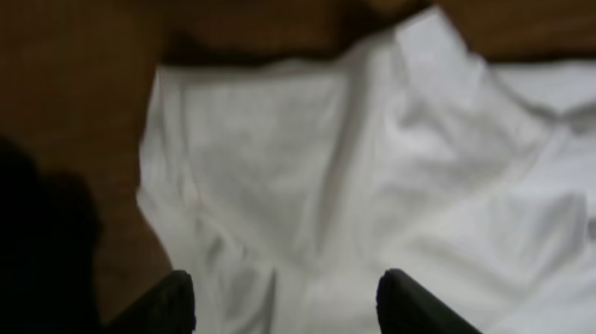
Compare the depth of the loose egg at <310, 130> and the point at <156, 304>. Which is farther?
I can't tell, because I don't see any loose egg.

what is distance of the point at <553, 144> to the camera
Roughly 227 millimetres

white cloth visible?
Yes

